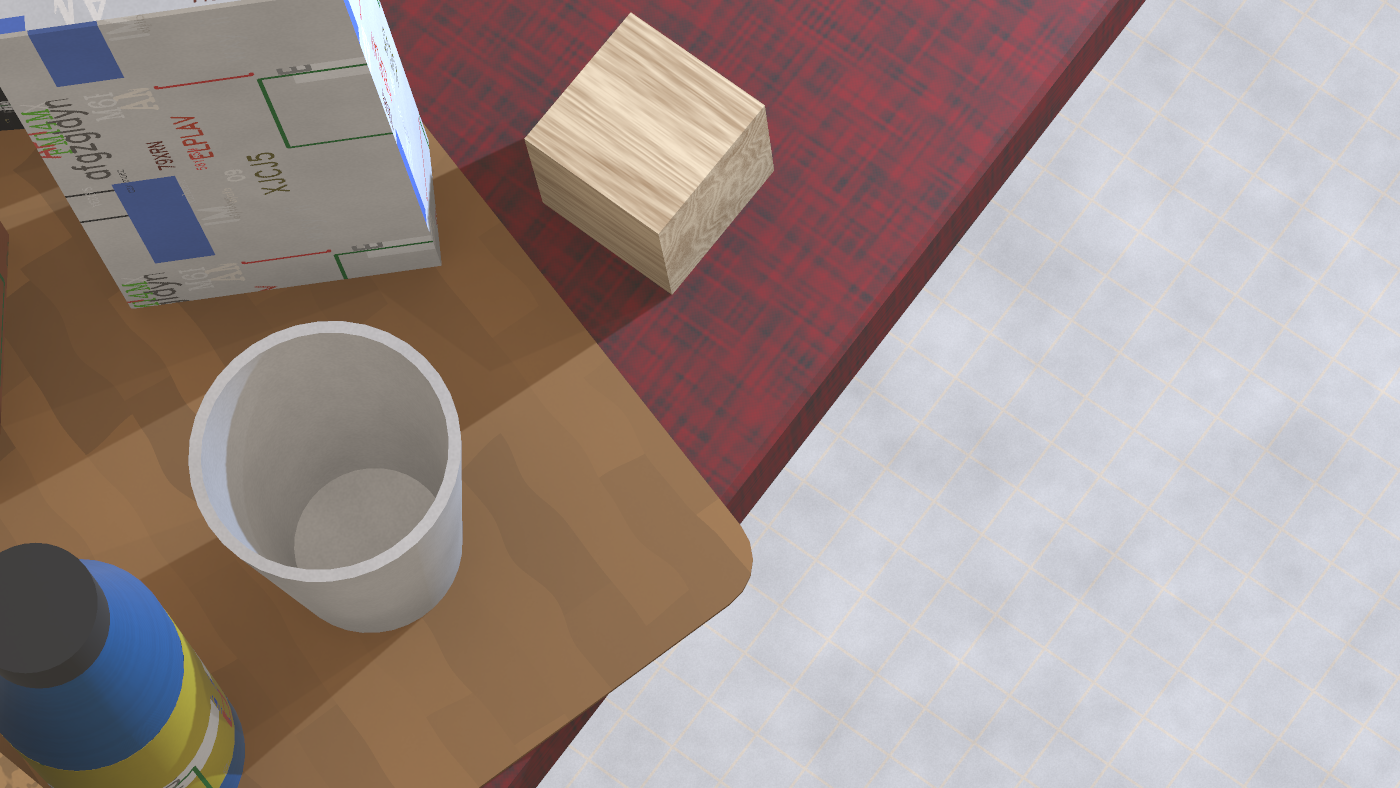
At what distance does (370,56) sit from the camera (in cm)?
94.2

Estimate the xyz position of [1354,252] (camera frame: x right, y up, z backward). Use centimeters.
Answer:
(32.2, 7.0, -198.2)

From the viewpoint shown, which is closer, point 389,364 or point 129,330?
point 389,364

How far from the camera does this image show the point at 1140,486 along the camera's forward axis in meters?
1.951

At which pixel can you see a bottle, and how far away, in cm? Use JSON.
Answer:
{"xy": [106, 681], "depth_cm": 90.8}

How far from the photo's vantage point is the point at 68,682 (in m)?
0.902

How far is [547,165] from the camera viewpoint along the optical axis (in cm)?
102.6

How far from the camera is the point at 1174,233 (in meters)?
1.992

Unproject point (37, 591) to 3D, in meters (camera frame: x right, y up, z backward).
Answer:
(-0.147, -0.044, -0.892)

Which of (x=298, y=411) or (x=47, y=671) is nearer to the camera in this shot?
(x=47, y=671)

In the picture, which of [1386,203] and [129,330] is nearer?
[129,330]

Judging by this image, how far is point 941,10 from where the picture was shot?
1071 millimetres

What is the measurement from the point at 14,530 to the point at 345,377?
0.111 metres

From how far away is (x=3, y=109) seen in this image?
1.064 m

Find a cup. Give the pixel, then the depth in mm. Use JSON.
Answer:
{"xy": [335, 472], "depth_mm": 1032}

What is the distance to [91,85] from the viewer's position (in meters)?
0.925

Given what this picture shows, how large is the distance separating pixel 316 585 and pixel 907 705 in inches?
39.18

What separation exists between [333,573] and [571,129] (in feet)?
0.465

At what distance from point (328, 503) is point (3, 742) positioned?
10.2 cm
